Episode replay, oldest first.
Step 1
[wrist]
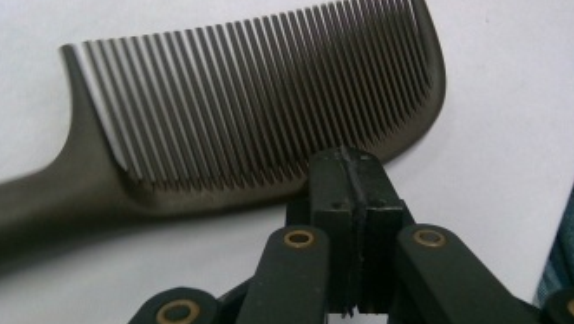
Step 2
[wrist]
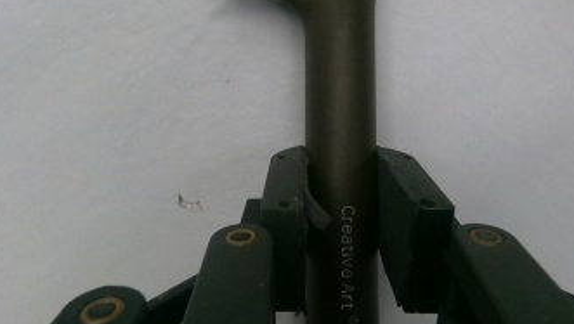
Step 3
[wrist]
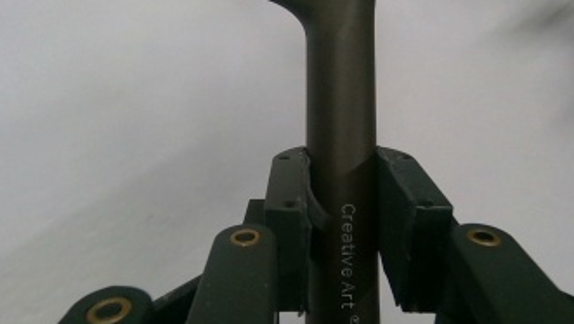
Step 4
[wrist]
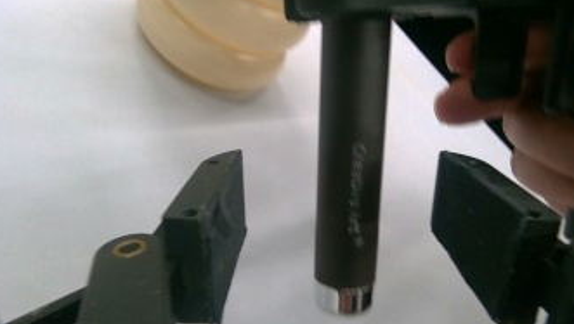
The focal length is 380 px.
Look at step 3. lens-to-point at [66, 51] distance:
197 millimeters
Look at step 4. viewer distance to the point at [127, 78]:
216 millimeters
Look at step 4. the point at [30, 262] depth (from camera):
135 millimeters
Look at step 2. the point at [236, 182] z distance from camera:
110 millimeters
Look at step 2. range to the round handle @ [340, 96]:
88 millimeters
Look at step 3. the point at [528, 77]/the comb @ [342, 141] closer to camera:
the comb @ [342, 141]
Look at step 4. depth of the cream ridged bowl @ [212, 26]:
213 millimeters
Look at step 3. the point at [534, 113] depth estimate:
274 millimeters
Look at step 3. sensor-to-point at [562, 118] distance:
280 millimeters
